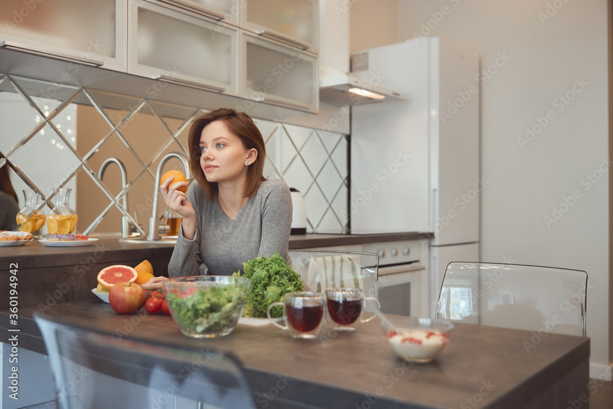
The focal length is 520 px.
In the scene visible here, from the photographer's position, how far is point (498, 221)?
12.0ft

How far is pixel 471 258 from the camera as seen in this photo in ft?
11.7

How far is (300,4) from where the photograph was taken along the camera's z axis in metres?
2.79

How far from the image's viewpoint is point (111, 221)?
2.36 m

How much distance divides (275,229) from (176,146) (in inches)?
48.9

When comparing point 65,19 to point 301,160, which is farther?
point 301,160

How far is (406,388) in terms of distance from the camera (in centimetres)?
70

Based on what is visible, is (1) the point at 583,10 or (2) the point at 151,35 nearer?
(2) the point at 151,35

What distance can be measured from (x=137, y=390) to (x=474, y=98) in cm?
332

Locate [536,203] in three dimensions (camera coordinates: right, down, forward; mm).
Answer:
(1559, -8, 3490)

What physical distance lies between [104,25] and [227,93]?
24.0 inches

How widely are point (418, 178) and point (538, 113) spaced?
0.95 meters

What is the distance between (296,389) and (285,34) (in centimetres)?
225

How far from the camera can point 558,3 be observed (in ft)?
11.2

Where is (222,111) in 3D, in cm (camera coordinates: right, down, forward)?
(-28, -31, 170)

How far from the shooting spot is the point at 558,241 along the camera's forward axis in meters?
3.37

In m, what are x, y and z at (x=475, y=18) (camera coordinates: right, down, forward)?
(1.24, -1.36, 3.77)

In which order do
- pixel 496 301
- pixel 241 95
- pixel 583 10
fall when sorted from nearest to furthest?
1. pixel 496 301
2. pixel 241 95
3. pixel 583 10

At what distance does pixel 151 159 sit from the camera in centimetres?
254

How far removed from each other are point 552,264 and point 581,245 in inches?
9.2

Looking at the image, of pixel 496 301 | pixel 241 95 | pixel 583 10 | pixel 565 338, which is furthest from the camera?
pixel 583 10

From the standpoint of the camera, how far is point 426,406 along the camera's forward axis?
0.64 m

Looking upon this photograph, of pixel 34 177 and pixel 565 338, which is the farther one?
pixel 34 177
